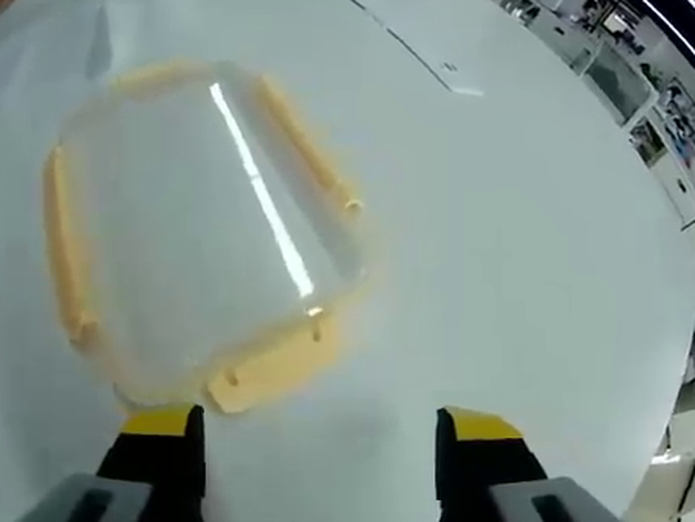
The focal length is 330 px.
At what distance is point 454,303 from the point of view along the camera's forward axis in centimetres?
19.5

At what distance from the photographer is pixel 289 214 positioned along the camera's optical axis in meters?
0.186

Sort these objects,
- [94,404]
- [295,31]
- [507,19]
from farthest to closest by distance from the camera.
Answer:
[507,19] → [295,31] → [94,404]

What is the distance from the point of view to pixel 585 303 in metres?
0.238

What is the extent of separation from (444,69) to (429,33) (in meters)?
0.100

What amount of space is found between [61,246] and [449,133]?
11.87 inches

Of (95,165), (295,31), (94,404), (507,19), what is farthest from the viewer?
(507,19)

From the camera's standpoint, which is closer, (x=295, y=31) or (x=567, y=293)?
(x=567, y=293)

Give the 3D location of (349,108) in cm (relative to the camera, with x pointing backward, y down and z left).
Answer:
(-24.0, -12.0, -0.3)

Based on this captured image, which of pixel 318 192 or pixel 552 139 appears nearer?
pixel 318 192

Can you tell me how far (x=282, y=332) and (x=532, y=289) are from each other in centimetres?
18.3

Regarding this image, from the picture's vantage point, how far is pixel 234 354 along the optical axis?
0.146m

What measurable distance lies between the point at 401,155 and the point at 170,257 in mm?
172

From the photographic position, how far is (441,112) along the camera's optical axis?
0.274 m

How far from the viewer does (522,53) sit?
0.472 meters

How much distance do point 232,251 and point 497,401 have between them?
0.593ft

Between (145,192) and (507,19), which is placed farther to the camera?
(507,19)

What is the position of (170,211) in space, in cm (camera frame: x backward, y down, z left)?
(-16.6, -2.9, 9.9)

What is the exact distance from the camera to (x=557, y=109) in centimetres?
39.4

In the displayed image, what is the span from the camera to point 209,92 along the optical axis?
8.27 inches

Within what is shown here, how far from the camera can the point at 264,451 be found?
0.437ft

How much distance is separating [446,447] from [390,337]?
91 mm

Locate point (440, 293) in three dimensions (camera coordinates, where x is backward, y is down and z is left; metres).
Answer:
(-0.195, 0.020, -0.057)
